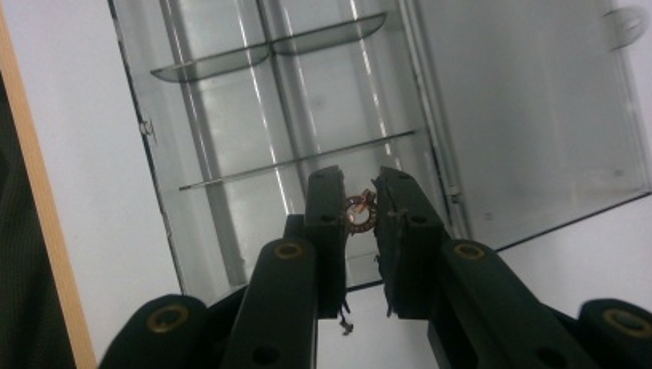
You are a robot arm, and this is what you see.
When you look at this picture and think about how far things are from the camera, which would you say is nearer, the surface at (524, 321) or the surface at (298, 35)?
the surface at (524, 321)

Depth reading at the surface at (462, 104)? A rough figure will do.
19 centimeters

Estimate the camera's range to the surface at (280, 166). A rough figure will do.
19 centimeters

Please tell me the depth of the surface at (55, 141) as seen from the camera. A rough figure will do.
19 centimeters

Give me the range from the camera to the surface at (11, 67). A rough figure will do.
19 centimeters

